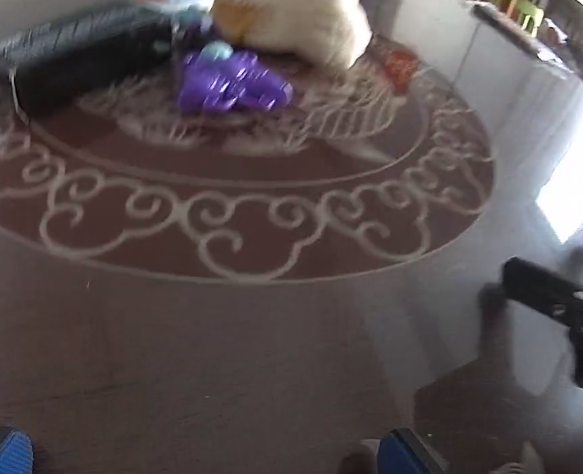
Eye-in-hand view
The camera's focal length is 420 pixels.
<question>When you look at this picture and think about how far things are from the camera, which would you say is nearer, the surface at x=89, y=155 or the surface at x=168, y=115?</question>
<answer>the surface at x=89, y=155</answer>
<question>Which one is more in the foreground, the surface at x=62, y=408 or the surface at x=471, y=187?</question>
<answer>the surface at x=62, y=408</answer>
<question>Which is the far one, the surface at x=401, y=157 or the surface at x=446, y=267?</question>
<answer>the surface at x=401, y=157</answer>
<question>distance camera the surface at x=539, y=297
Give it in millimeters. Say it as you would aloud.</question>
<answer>one hundred forty-eight millimetres</answer>
